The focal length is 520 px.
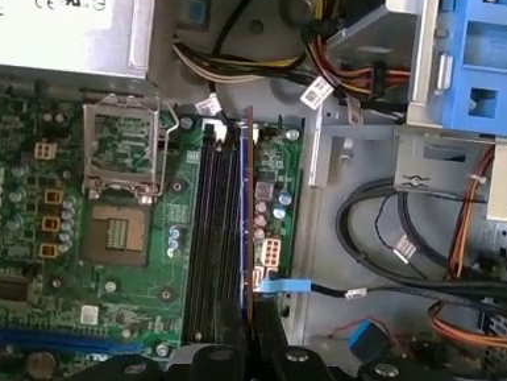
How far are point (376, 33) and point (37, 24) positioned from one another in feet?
0.513

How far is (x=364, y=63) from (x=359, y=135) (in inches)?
3.15

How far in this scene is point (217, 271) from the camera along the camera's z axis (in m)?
0.357

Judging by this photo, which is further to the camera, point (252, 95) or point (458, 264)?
point (252, 95)

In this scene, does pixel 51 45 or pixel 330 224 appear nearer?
pixel 51 45

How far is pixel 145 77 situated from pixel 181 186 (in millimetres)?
156

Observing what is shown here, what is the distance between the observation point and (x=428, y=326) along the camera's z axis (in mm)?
393

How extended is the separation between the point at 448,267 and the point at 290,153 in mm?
123

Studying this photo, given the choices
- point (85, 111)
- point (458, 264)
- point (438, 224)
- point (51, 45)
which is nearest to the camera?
point (51, 45)

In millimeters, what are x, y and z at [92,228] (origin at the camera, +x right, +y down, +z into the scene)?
(-109, 26, 349)

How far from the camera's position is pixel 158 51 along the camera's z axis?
240 mm

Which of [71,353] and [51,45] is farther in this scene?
[71,353]

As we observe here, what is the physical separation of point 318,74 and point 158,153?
4.75 inches

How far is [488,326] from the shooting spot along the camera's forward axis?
1.289 ft

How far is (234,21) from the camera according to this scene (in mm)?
352

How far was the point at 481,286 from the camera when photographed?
34.5cm

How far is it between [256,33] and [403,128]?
0.167 metres

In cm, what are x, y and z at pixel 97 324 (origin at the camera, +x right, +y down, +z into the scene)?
(-10.9, 9.3, 35.9)

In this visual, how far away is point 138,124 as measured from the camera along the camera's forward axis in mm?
345

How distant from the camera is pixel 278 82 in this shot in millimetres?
362

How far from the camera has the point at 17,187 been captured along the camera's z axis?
13.45 inches

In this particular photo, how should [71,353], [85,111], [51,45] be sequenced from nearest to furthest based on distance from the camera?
[51,45], [85,111], [71,353]

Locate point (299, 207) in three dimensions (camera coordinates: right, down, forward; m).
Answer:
(0.032, 0.012, 0.373)
